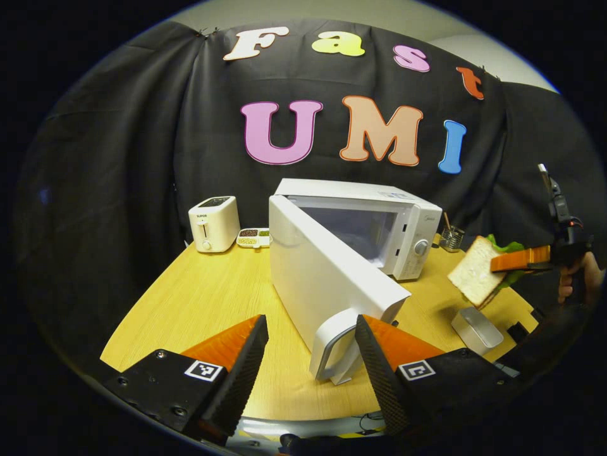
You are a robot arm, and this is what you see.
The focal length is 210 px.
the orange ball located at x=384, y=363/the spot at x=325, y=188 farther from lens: No orange ball in this image.
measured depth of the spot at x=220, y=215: 23.0 inches.
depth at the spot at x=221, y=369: 2.5 inches.
